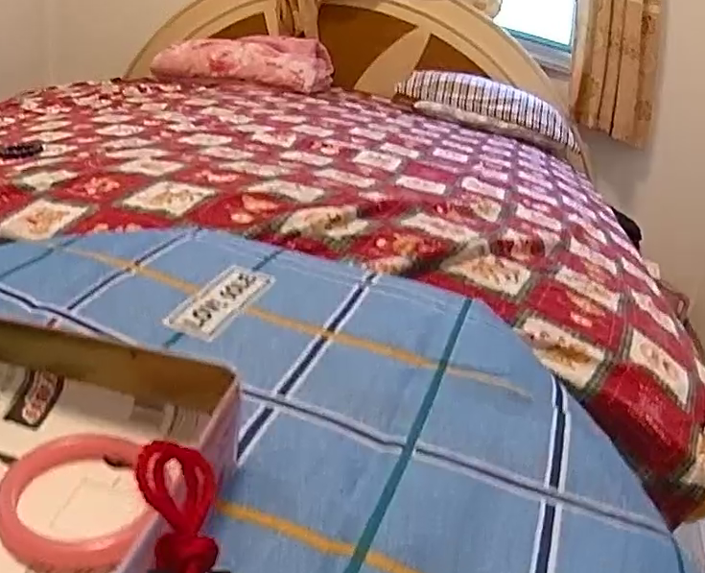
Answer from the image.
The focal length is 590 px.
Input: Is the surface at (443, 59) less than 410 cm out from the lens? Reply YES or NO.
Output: YES.
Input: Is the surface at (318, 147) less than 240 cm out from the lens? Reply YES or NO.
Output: YES.
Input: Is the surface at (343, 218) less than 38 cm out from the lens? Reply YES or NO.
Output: NO.
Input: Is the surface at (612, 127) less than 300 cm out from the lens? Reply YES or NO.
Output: YES.
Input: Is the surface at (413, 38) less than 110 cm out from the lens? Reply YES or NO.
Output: NO.
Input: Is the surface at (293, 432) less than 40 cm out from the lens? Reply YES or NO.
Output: YES.
